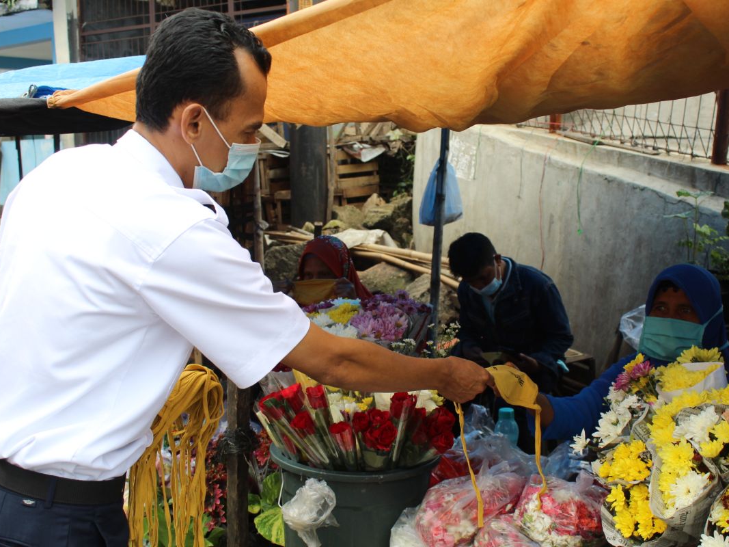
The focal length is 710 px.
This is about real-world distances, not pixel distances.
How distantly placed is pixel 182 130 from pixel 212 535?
8.15ft

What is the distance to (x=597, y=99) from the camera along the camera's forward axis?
2.46 m

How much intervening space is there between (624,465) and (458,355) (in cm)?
285

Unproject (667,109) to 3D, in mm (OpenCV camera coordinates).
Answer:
(2740, -1487, 6375)

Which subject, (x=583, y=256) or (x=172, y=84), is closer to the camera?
(x=172, y=84)

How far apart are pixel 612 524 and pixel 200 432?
4.48ft

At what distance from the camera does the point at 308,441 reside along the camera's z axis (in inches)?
96.3

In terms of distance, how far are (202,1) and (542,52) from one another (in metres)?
8.14

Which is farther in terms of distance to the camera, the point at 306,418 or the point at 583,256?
the point at 583,256

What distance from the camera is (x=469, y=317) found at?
4854mm

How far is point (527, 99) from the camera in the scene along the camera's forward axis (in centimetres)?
248

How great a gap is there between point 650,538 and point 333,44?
1695 mm

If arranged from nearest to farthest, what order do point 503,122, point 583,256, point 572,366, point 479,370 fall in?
point 479,370 → point 503,122 → point 572,366 → point 583,256

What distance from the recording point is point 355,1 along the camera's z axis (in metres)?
1.91

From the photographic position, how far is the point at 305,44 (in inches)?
90.1

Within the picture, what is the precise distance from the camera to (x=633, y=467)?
6.29ft

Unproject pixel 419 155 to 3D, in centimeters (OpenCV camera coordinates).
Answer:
(85, -182, 1096)

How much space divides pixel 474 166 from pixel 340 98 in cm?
641

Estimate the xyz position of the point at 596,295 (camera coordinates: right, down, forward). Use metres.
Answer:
(1.99, 0.18, 6.06)

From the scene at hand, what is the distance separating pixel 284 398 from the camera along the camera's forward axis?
247cm

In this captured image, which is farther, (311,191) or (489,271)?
(311,191)

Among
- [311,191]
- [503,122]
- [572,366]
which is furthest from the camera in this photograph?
[311,191]

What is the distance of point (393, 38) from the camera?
2.10 m
